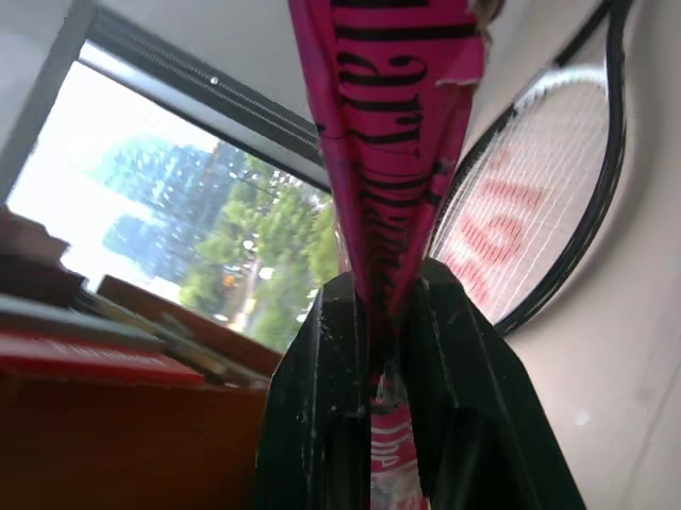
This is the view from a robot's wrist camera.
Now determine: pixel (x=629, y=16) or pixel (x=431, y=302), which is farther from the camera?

pixel (x=629, y=16)

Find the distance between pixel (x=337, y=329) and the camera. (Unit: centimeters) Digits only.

6.7

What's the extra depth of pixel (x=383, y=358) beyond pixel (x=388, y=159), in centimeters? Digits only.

2.1

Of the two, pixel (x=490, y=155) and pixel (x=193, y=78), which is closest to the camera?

pixel (x=490, y=155)

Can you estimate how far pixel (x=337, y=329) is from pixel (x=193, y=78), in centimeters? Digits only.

117.8

